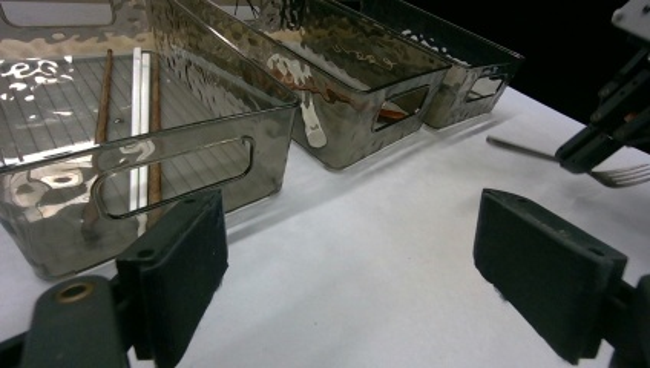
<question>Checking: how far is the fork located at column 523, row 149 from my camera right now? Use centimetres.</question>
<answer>39.7 centimetres.</answer>
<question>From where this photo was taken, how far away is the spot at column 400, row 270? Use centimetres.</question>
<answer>22.3 centimetres.</answer>
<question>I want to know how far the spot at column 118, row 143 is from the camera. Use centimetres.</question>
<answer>14.3 centimetres.</answer>
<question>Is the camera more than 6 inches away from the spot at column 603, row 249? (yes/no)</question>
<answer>No.</answer>
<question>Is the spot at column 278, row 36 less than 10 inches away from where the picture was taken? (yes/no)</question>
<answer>No.</answer>
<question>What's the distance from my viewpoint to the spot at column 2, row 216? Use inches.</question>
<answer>5.4 inches.</answer>
